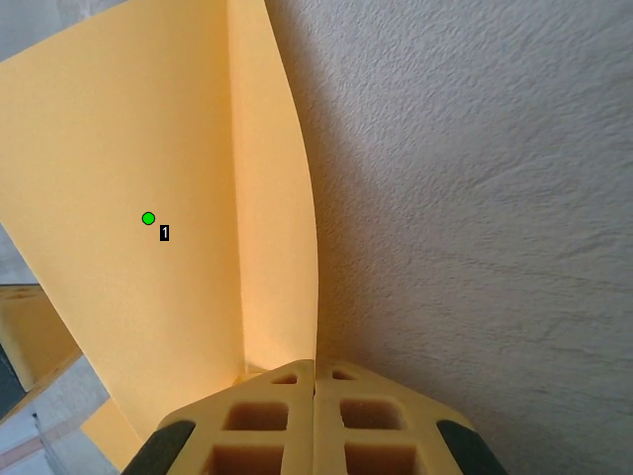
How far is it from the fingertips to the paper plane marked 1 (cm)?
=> The fingertips are 6.7 centimetres from the paper plane marked 1.
